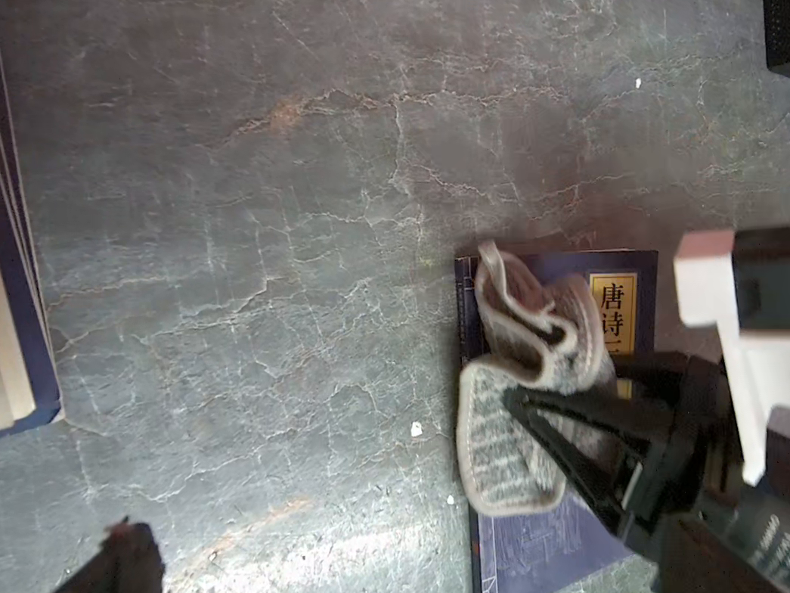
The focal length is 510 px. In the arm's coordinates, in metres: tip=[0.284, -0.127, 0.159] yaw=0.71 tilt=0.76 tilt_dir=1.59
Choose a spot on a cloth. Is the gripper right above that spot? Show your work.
Cloth: pixel (501, 463)
Going straight down, the gripper lands at: (235, 407)
Offset right in the picture ~ 0.139 m
Offset up in the picture ~ -0.039 m
Picture right, in the arm's axes = (cos(yaw), sin(yaw)) = (cos(0.71), sin(0.71)) = (0.758, 0.652)
Picture up, in the arm's axes = (-sin(yaw), cos(yaw)) = (-0.652, 0.758)
Move = offset right * picture right + offset up * picture up = 0.139 * (0.758, 0.652) + (-0.039) * (-0.652, 0.758) = (0.131, 0.061) m
New position = tip + move = (0.284, -0.127) + (0.131, 0.061) = (0.415, -0.066) m
Length of the move = sqrt(0.131**2 + 0.061**2) = 0.145 m
Lined up (within 0.02 m)? 0.145 >= 0.02, so no
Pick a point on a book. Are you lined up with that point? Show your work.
Book: pixel (544, 559)
Going straight down, the gripper lands at: (235, 407)
Offset right in the picture ~ 0.172 m
Offset up in the picture ~ -0.095 m
Picture right, in the arm's axes = (cos(yaw), sin(yaw)) = (cos(0.71), sin(0.71)) = (0.758, 0.652)
Picture up, in the arm's axes = (-sin(yaw), cos(yaw)) = (-0.652, 0.758)
Move = offset right * picture right + offset up * picture up = 0.172 * (0.758, 0.652) + (-0.095) * (-0.652, 0.758) = (0.192, 0.040) m
New position = tip + move = (0.284, -0.127) + (0.192, 0.040) = (0.476, -0.087) m
Length of the move = sqrt(0.192**2 + 0.040**2) = 0.196 m
Lined up (within 0.02 m)? 0.196 >= 0.02, so no
